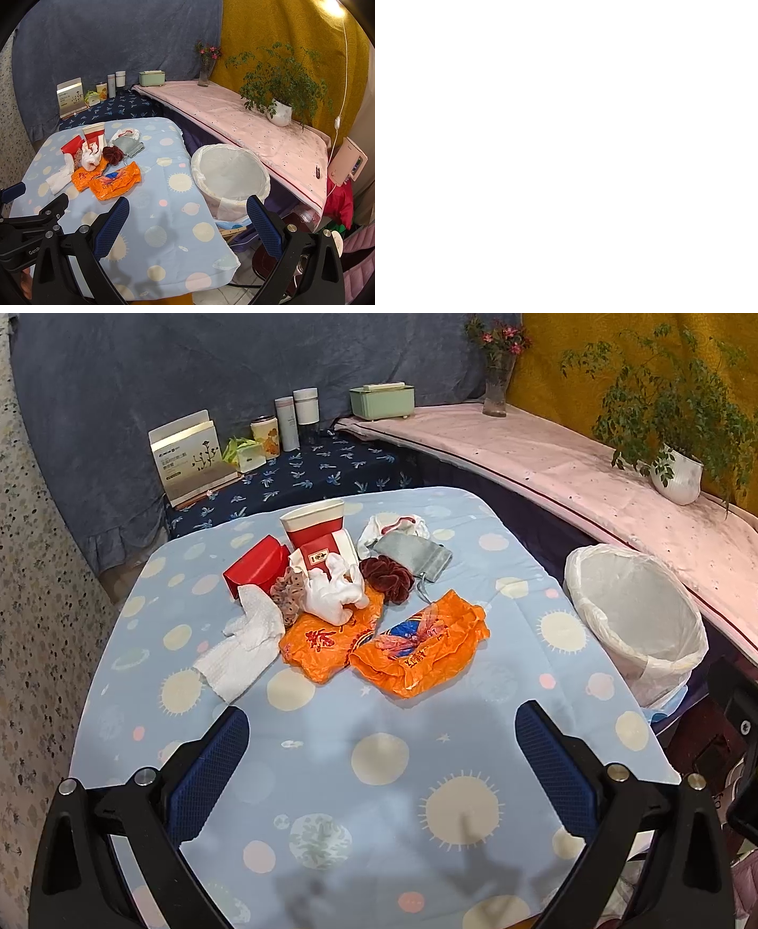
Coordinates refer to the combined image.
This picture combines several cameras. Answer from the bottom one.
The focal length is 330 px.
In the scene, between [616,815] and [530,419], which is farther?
[530,419]

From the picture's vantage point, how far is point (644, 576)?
42.1 cm

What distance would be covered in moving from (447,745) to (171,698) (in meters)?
0.306

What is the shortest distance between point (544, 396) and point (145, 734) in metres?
1.528

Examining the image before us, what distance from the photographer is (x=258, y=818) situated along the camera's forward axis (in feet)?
0.753

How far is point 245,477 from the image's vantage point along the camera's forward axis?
31.58 inches

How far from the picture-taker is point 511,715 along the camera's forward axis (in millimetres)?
286

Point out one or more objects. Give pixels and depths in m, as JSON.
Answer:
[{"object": "white wad", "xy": [333, 592], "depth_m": 0.337}, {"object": "white-lined trash bin", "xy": [639, 616], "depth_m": 0.455}, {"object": "red-and-white paper cup", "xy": [317, 524], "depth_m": 0.414}, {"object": "red box", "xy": [253, 570], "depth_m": 0.388}, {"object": "card stand", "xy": [187, 459], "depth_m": 0.770}, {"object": "grey pouch", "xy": [415, 554], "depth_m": 0.438}]

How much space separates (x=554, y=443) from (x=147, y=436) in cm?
122.8

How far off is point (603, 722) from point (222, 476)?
0.978 metres

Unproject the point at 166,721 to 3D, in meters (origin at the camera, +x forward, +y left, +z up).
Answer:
(0.296, 0.235, -0.114)

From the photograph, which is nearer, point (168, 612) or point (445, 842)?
point (445, 842)

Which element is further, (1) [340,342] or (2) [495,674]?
(1) [340,342]

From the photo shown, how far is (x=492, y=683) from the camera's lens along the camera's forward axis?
1.023ft

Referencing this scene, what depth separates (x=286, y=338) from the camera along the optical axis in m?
0.704

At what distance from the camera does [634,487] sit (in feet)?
1.944

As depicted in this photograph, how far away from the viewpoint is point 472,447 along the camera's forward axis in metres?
0.671

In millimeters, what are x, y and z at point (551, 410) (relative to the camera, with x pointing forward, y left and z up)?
(974, -694, 839)
